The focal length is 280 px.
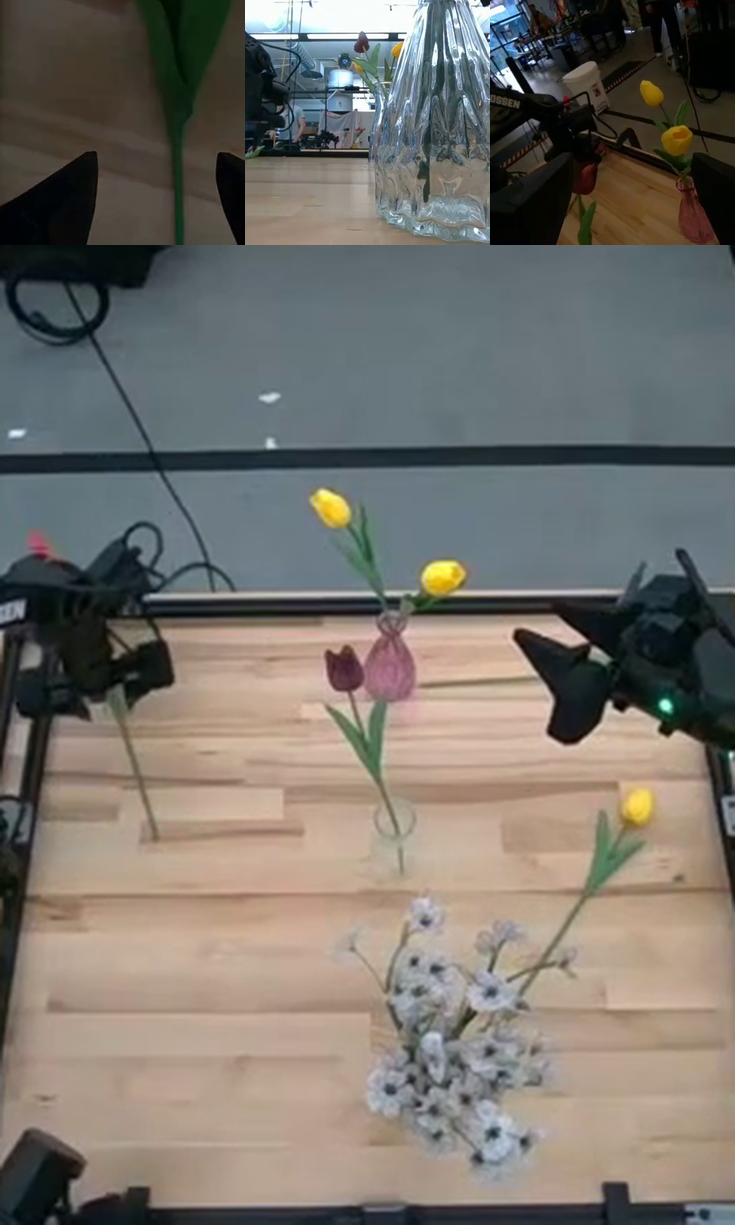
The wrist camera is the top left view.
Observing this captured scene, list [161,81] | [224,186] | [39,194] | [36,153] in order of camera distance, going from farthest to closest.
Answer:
[36,153] > [161,81] > [224,186] > [39,194]

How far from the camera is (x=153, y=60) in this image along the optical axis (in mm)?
116

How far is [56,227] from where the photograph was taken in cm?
6.5

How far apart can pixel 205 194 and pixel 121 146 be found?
4.9cm

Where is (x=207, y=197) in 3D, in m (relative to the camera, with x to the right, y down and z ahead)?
(0.043, 0.038, 0.140)

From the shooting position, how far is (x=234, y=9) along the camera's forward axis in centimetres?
10.5

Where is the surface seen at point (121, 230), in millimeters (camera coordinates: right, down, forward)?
(0, 59, 154)

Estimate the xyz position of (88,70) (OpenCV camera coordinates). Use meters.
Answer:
(-0.014, -0.022, 0.120)

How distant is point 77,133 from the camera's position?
0.13 metres

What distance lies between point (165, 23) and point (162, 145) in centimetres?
5.4

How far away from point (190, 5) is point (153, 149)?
6.4 centimetres

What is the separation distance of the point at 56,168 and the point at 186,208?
0.07 meters

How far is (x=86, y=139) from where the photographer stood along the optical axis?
0.13 m

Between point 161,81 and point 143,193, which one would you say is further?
point 143,193

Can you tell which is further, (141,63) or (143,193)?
(143,193)

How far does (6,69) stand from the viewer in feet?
0.41

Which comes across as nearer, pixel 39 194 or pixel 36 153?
pixel 39 194

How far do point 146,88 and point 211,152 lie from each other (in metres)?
0.04

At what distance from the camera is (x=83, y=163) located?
0.308 feet

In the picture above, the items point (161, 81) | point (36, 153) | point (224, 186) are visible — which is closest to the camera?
point (224, 186)

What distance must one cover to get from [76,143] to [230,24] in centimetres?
8.4

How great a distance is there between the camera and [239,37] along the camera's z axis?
0.11 meters

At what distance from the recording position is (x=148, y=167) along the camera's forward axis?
0.448 feet
